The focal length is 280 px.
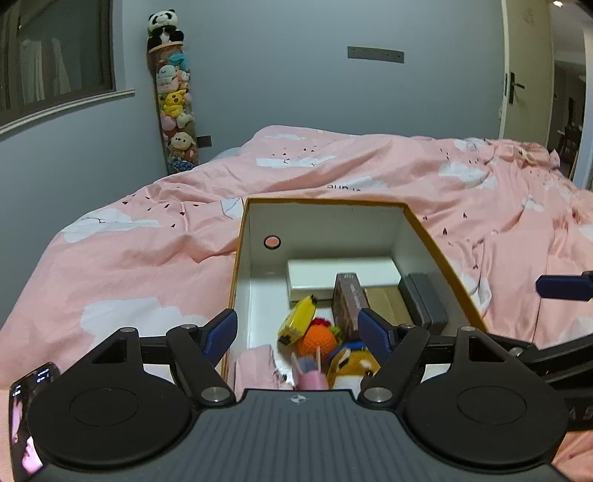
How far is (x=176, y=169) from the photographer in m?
1.863

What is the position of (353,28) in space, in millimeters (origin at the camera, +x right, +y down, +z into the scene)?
(386, -1515, 1446)

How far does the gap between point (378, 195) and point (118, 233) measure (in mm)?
460

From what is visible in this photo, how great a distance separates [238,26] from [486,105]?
75.70 inches

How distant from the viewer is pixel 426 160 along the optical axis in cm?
65.4

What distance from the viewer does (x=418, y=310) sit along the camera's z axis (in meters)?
0.262

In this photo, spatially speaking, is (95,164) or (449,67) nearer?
(95,164)

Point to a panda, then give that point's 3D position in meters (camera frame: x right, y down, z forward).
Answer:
(165,27), at (-0.912, -1.512, 1.281)

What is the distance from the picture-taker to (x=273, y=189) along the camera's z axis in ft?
1.934

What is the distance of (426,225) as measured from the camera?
1.621 ft

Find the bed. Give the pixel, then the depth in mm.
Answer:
(148,252), 311 mm

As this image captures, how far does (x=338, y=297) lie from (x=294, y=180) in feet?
1.164

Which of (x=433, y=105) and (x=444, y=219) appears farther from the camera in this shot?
(x=433, y=105)

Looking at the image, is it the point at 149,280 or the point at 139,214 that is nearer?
the point at 149,280

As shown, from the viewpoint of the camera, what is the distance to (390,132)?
183.7 cm

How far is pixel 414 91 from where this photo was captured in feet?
5.418

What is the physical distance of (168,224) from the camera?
0.437m

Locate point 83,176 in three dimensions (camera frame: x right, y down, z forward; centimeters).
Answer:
(-110.0, -36.3, 107.3)

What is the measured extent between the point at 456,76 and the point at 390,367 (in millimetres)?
2263

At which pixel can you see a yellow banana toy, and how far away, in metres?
(300, 320), 0.284 metres
